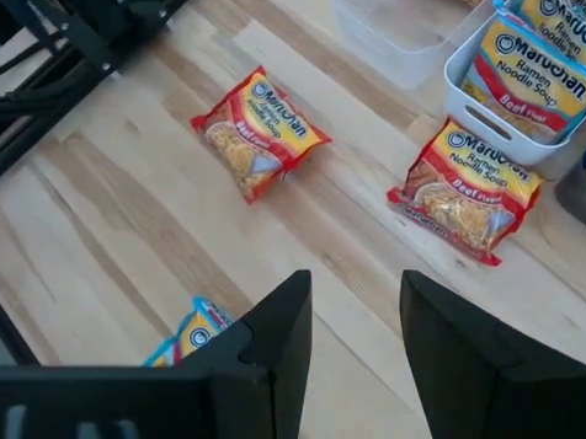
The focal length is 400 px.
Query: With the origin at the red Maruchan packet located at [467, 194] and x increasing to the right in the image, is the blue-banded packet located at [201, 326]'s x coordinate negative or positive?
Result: negative
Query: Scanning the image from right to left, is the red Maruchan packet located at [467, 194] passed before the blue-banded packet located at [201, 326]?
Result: yes
